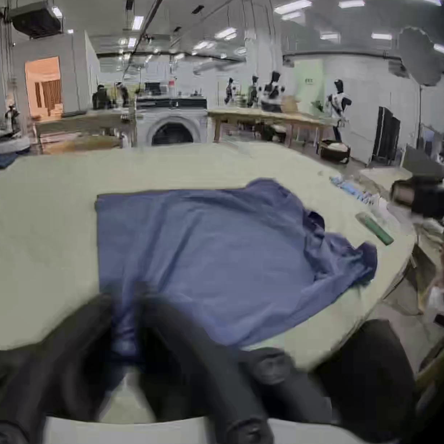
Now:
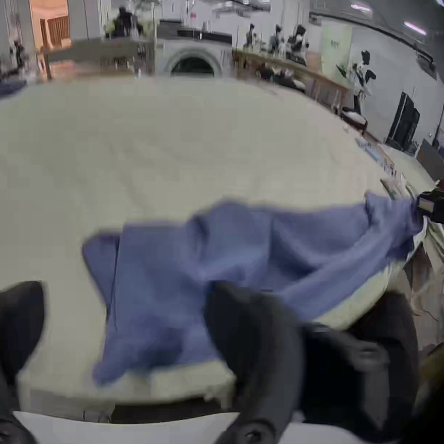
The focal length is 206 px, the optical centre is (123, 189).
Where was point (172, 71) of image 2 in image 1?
[153, 139]
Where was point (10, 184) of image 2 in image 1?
[0, 262]
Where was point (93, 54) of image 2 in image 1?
[81, 125]
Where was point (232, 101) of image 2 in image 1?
[202, 170]
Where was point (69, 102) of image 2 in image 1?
[53, 182]
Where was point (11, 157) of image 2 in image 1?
[1, 236]
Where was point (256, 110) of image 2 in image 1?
[224, 176]
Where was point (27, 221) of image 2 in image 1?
[14, 294]
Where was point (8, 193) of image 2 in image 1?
out of view
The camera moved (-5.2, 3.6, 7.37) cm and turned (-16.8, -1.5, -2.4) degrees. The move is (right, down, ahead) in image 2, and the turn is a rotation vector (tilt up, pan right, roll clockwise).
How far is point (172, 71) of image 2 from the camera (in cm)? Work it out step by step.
In image 1: (153, 139)
Lens distortion: too large to triangulate
Depth ~ 130.9 cm
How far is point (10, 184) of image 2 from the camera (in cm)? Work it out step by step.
In image 1: (0, 262)
Lens distortion: too large to triangulate
Depth ~ 31.2 cm
